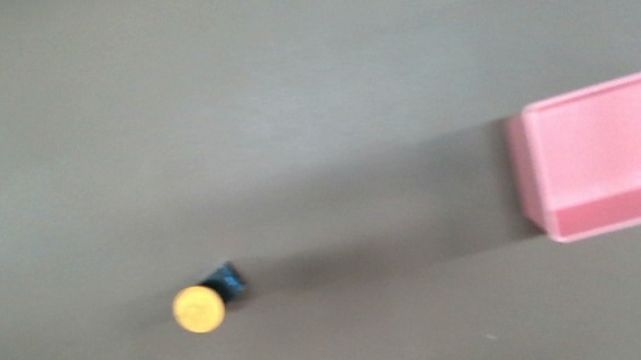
Q: Which direction, left or right, would a camera pan that heads away from the pink bin @ (611, 156)?
A: Left
Q: To get the pink bin @ (611, 156) centred in the shot as soon as possible, should the camera turn right or left?
A: Right
